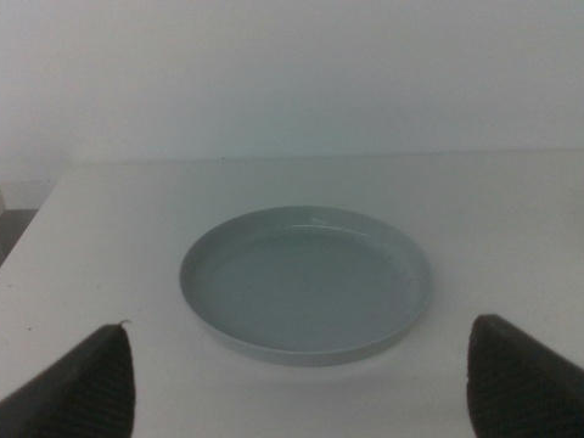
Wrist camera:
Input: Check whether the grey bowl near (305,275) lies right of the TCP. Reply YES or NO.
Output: YES
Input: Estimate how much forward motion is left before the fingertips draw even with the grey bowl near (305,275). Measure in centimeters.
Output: 28.3
